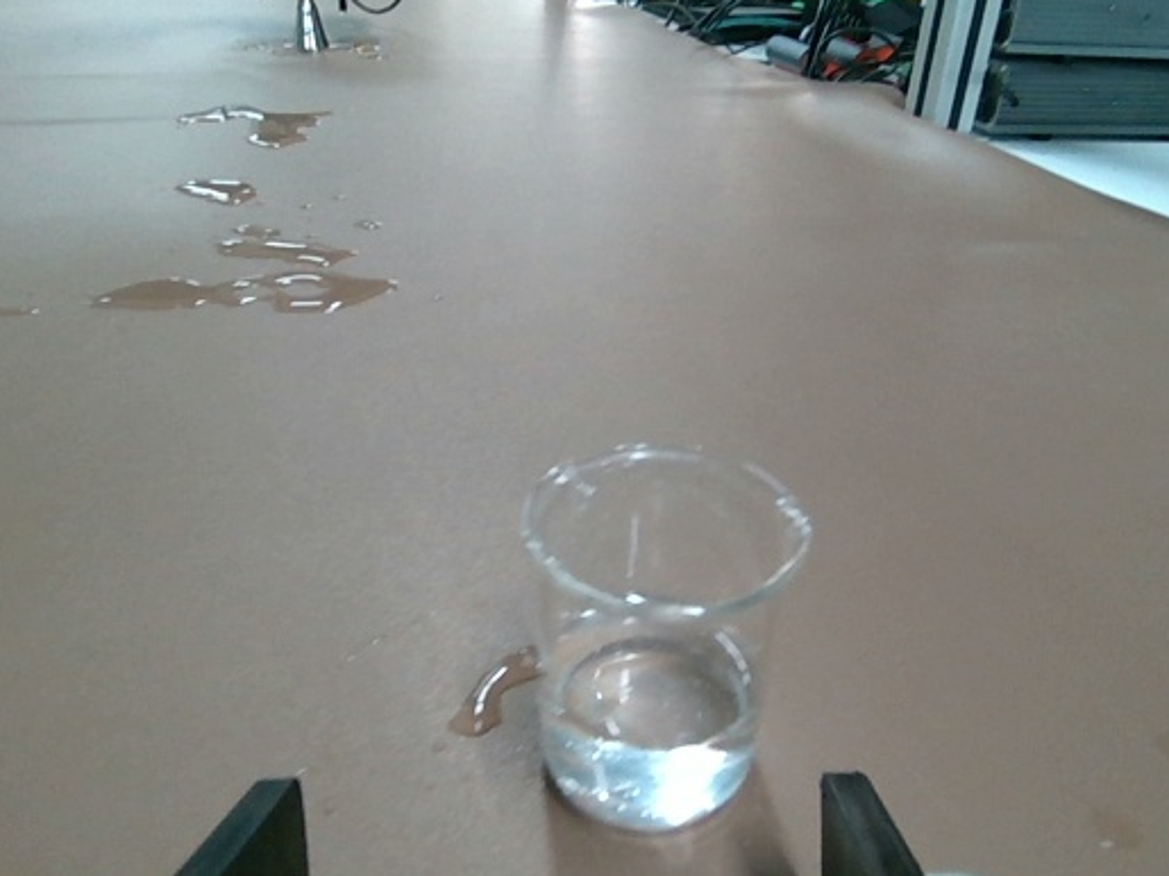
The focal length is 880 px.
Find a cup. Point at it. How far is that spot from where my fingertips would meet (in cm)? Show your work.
Where the fingertips would meet: at (566, 786), depth ~ 16.4 cm
Cup: at (668, 552), depth ~ 24.4 cm
Forward = object depth - fingertip depth = 24.4 - 16.4 = 8.0 cm
Right of the fingertips ~ 2.3 cm
Down from the fingertips ~ -3.6 cm
Straight-line distance = sqrt(forward**2 + right**2 + down**2) = sqrt(8.0**2 + 2.3**2 + (-3.6)**2) = 9.1 cm
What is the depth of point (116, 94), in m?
0.722
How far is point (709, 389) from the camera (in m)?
0.327
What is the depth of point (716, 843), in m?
0.168
